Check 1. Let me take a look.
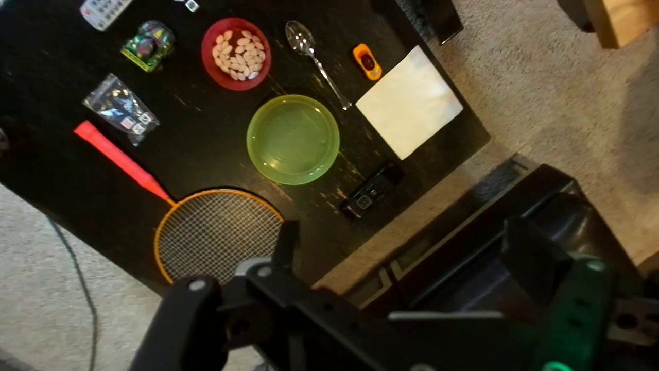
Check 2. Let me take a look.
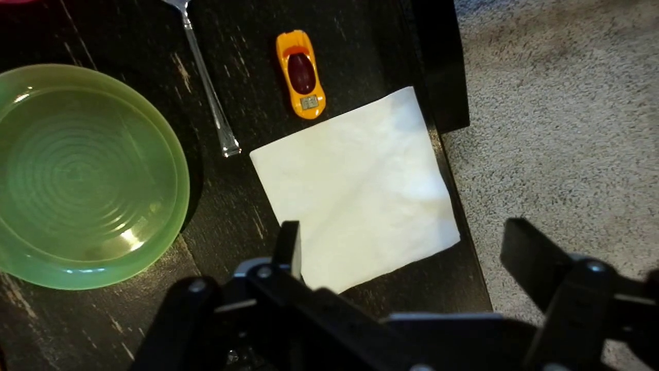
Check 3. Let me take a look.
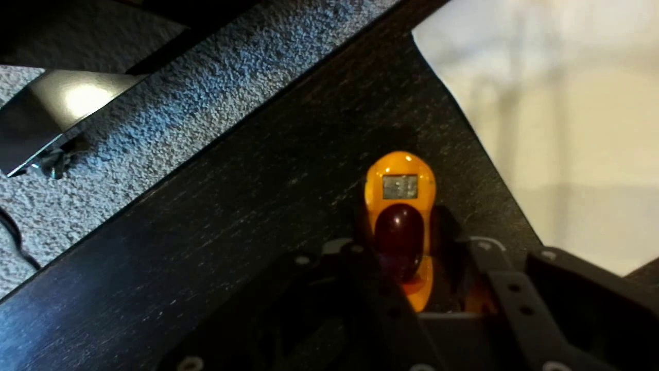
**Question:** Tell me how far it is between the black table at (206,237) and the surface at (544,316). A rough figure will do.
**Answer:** 17 centimeters

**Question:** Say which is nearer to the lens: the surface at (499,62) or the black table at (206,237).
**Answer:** the surface at (499,62)

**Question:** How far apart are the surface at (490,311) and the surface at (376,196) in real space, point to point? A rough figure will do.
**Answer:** 7 centimeters

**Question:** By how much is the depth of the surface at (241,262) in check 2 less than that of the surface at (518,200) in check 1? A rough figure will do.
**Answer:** 74 centimeters

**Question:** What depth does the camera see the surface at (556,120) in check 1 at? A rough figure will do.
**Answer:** 123 centimeters

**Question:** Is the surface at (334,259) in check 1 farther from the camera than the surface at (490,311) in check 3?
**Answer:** yes

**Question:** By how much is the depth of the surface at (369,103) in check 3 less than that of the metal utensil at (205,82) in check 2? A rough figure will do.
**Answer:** 14 centimeters

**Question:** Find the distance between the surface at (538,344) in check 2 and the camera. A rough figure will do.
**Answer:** 8 centimeters

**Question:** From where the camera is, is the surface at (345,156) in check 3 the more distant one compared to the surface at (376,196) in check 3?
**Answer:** yes

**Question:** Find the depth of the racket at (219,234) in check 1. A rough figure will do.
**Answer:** 84 centimeters

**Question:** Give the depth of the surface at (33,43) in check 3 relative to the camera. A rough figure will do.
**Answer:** 31 centimeters

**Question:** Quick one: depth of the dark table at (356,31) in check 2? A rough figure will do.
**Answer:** 34 centimeters

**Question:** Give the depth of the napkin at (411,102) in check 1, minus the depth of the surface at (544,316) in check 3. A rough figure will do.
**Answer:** 69 centimeters

